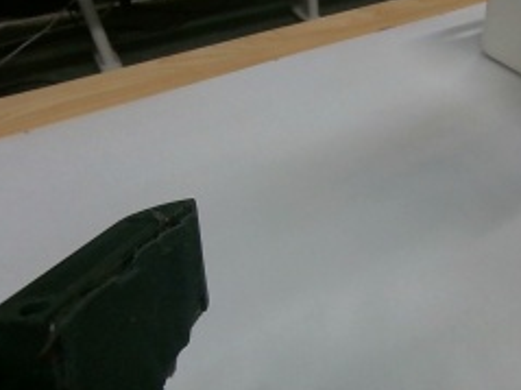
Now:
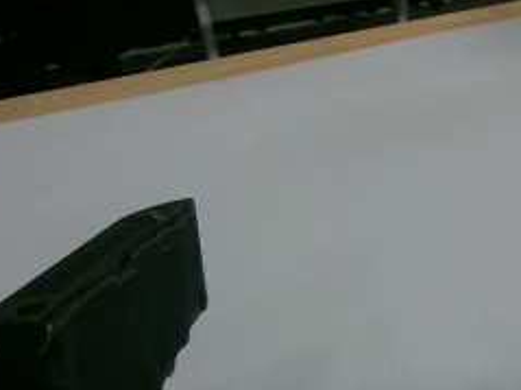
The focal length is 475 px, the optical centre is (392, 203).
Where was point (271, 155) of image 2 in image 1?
hidden
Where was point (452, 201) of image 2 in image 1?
[278, 307]
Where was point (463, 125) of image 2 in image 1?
[310, 188]
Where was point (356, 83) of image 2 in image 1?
[194, 131]
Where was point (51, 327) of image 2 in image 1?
on the gripper
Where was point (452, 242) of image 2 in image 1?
[268, 373]
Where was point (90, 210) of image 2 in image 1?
out of view
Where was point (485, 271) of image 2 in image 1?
out of view
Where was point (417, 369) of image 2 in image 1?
out of view
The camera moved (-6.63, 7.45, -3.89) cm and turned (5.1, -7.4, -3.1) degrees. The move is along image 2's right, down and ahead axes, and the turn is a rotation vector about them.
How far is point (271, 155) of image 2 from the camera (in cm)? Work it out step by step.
Same point in image 1: hidden, so can't triangulate
Estimated depth ≈ 31.9 cm
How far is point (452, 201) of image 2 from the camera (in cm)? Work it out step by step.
Same point in image 1: (278, 307)
Lens distortion: small
Corrected for the turn = (278, 307) rotated by (-5.1, 7.4, 3.1) degrees = (333, 345)
Disparity in y = 345 - 201 = 144 px
Pixels from centre = 345 - 203 = 142 px
Depth = (focal length * move down - pixels from centre * move ahead) / disparity = (475 * 7.45 - 142 * (-3.89)) / 144 = (3538.75 - (-552.38)) / 144 = 4091.13 / 144 = 28.4 cm
